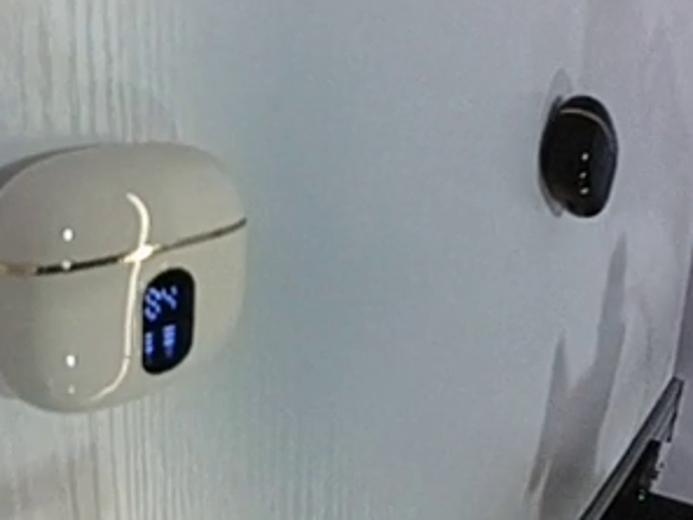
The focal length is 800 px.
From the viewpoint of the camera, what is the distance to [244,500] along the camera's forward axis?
20.3cm

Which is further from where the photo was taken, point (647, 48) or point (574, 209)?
point (647, 48)

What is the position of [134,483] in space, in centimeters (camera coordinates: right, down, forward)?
(-4.6, 5.0, 16.8)

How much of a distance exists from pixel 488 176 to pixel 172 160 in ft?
0.57

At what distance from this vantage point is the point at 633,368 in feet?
1.89

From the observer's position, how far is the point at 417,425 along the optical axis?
27.9 cm

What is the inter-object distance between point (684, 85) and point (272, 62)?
0.51 meters

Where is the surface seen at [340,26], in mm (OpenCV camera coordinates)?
(-1, -60, 201)

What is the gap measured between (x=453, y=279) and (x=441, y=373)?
3.5 cm

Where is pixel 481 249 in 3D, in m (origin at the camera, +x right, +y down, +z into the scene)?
(0.050, -0.004, 0.295)

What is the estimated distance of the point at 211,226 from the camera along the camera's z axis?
141mm

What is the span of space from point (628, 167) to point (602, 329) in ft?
0.32

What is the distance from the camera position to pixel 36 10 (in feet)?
0.42

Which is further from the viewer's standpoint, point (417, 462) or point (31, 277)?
point (417, 462)

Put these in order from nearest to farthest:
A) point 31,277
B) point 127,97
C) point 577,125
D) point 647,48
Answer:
point 31,277, point 127,97, point 577,125, point 647,48

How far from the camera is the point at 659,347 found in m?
0.65

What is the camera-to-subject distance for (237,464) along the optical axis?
197 millimetres

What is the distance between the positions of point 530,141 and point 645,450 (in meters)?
0.47

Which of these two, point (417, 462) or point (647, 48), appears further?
point (647, 48)

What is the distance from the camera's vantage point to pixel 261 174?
0.18 meters

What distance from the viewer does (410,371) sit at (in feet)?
0.87

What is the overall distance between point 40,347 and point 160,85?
0.06 meters

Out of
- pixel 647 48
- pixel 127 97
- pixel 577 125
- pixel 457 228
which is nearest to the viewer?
pixel 127 97
